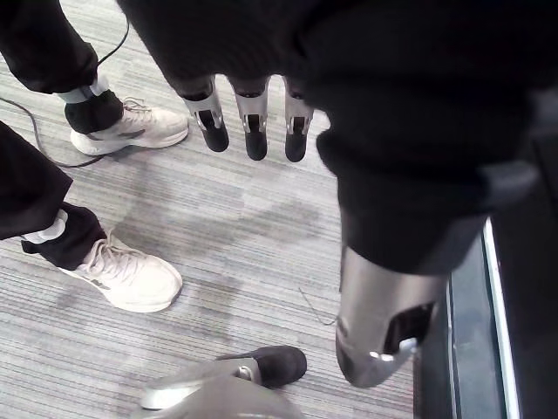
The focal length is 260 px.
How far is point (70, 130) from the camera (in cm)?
65.7
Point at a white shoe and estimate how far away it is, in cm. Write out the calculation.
Location: (148, 127)
Endpoints: (125, 100), (131, 144)
Size in pixels = sqrt((131 - 125)^2 + (144 - 100)^2) = 44 px
Actual size ≈ 10.6 cm
Depth = focal length * actual size / size in pixels = 260 * 10.6 / 44 = 62.6 cm
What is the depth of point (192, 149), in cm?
71.4
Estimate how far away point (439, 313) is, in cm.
50.4
